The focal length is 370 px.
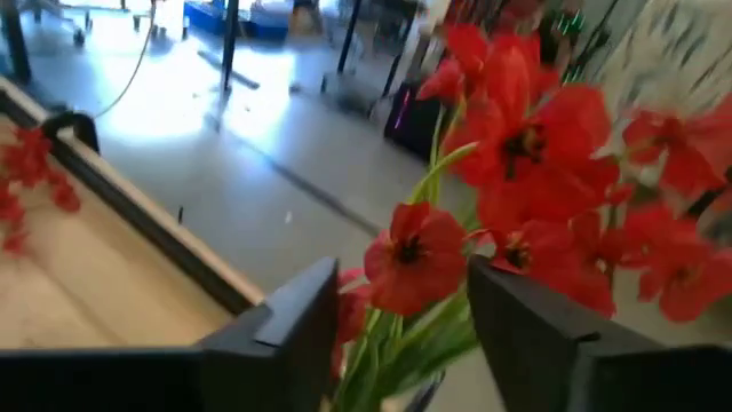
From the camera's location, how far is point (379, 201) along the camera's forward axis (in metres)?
2.28

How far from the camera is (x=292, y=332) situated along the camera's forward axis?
6.4 centimetres

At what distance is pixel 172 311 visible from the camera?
14.90 inches

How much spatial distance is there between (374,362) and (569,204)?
0.09 meters

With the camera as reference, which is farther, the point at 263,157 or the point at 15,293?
the point at 263,157

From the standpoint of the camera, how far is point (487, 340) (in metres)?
0.09

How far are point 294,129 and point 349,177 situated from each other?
0.61m

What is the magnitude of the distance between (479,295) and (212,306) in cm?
37.2

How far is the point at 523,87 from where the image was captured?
0.12 meters

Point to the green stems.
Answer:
[426, 326]

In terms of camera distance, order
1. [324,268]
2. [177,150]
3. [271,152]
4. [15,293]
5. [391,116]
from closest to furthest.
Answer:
1. [324,268]
2. [15,293]
3. [177,150]
4. [271,152]
5. [391,116]

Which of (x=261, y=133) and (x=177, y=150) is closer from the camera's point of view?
(x=177, y=150)

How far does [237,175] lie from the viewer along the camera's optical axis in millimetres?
2051

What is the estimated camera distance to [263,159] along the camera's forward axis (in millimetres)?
2253

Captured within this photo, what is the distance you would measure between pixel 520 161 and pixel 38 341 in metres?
0.41

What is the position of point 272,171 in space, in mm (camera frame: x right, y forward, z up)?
(-587, 2186, 209)

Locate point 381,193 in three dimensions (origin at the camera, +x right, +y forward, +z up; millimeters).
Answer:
(49, 2352, 81)

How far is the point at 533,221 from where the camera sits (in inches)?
4.57
